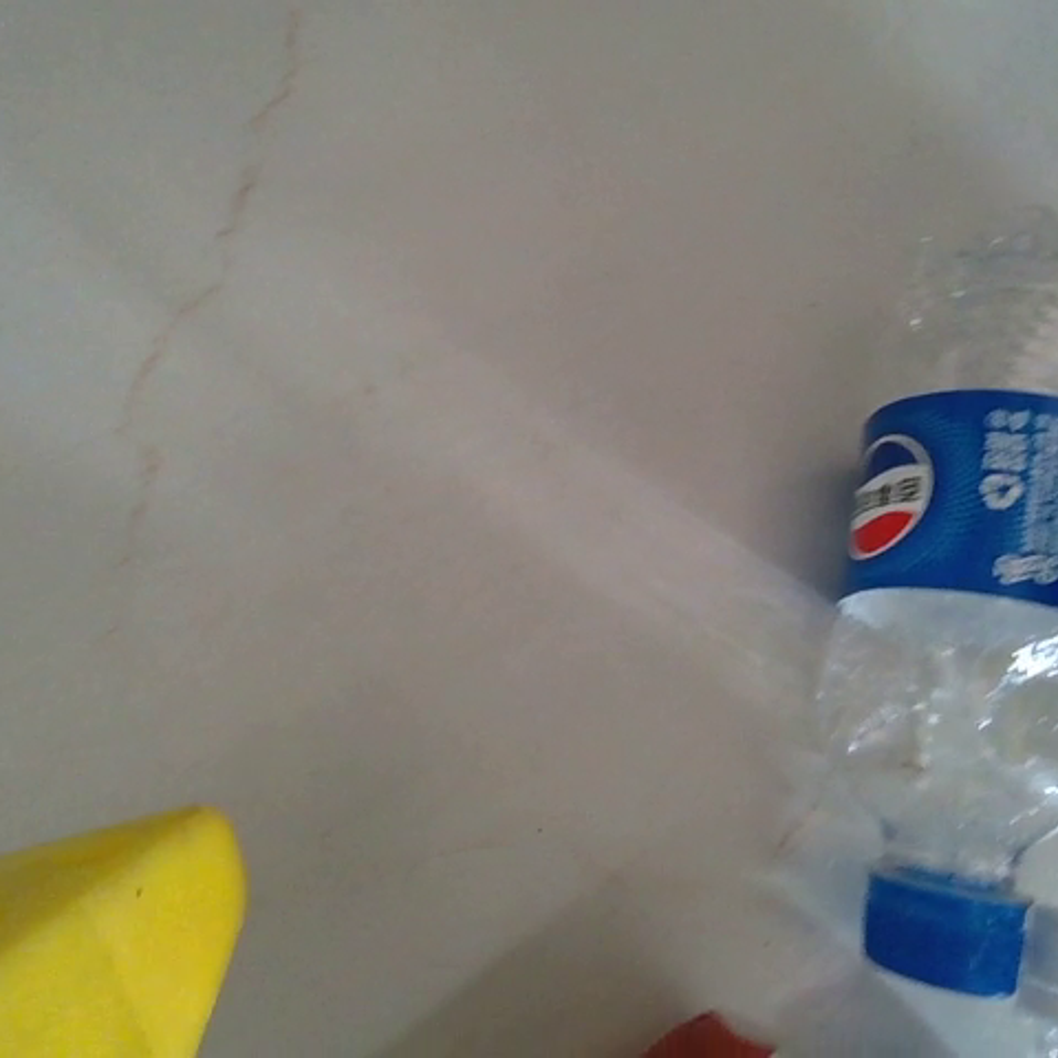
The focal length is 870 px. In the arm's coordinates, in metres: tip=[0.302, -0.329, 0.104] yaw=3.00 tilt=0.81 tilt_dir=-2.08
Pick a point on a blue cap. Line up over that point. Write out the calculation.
Blue cap: pixel (937, 931)
Where the gripper would land: (520, 825)
Offset right in the image ≈ 0.070 m
Offset up in the image ≈ -0.018 m
Image right, in the arm's axes = (cos(yaw), sin(yaw)) = (cos(3.00), sin(3.00)) = (-0.990, 0.141)
Image up, in the arm's axes = (-sin(yaw), cos(yaw)) = (-0.141, -0.990)
Move = offset right * image right + offset up * image up = 0.070 * (-0.990, 0.141) + (-0.018) * (-0.141, -0.990) = (-0.067, 0.028) m
Target = tip + move = (0.302, -0.329) + (-0.067, 0.028) = (0.235, -0.301) m
Distance to move = sqrt((-0.067)^2 + 0.028^2) = 0.073 m
Lined up already (within 0.02 m)? 0.073 >= 0.02, so no
